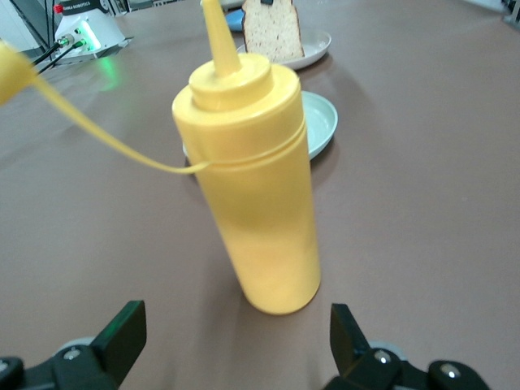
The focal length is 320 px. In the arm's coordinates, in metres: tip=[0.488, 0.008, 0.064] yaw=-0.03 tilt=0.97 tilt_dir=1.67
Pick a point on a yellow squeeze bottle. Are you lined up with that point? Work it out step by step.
Yellow squeeze bottle: at (239, 118)
Where the gripper would land, going straight down: (266, 363)
Error right in the image ~ 0.020 m (measured in the arm's xy plane; from this camera angle, the point appears left of the landing spot)
Error up in the image ~ 0.033 m
Image right, in the arm's axes = (cos(yaw), sin(yaw)) = (cos(-0.03), sin(-0.03)) = (1.000, -0.030)
Image up, in the arm's axes = (-sin(yaw), cos(yaw)) = (0.030, 1.000)
Move = error right * image right + error up * image up = 0.020 * (1.000, -0.030) + 0.033 * (0.030, 1.000) = (0.021, 0.032) m
Goal = tip + move = (0.488, 0.008) + (0.021, 0.032) = (0.509, 0.040) m
Distance to move = sqrt(0.021**2 + 0.032**2) = 0.038 m
Lined up (within 0.02 m)? 0.038 >= 0.02, so no
